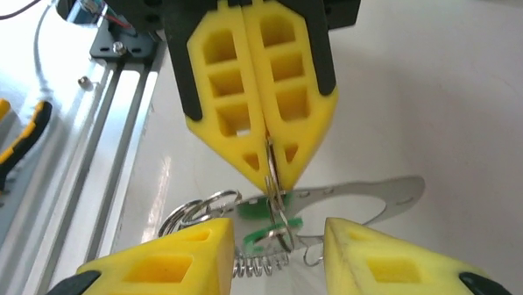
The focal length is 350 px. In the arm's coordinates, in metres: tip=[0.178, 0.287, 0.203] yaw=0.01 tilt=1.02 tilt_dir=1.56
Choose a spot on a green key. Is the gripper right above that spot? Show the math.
Green key: at (252, 208)
Where the gripper would land: (278, 244)
Gap right in the image ≈ -0.008 m
Gap up in the image ≈ 0.010 m
Image right, in the arm's axes = (cos(yaw), sin(yaw)) = (cos(0.01), sin(0.01)) = (1.000, 0.010)
Image up, in the arm's axes = (-sin(yaw), cos(yaw)) = (-0.010, 1.000)
Move = gap right × image right + gap up × image up = -0.008 × (1.000, 0.010) + 0.010 × (-0.010, 1.000) = (-0.008, 0.010) m
New position = tip + move = (0.178, 0.287) + (-0.008, 0.010) = (0.170, 0.297) m
Length of the move = √((-0.008)² + 0.010²) = 0.013 m
Lined up (within 0.02 m)? 0.013 < 0.02, so yes
